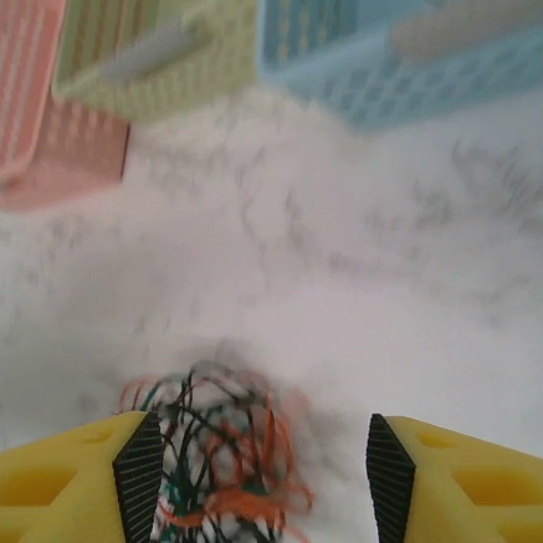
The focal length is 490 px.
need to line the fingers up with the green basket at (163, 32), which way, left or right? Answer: I'm going with left.
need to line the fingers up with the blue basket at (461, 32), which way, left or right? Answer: I'm going with right.
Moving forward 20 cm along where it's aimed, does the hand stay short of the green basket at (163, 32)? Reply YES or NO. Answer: YES.
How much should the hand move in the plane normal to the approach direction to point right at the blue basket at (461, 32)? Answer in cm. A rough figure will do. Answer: The in-plane displacement from the gripper axis to the blue basket at (461, 32) amounts to 7 cm to the right and 7 cm up.
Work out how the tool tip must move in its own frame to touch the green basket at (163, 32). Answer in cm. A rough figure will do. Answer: It's 6 cm to the left, 6 cm up and 24 cm forward in the gripper's frame.
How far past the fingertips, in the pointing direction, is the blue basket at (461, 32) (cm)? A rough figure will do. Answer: About 12 cm.
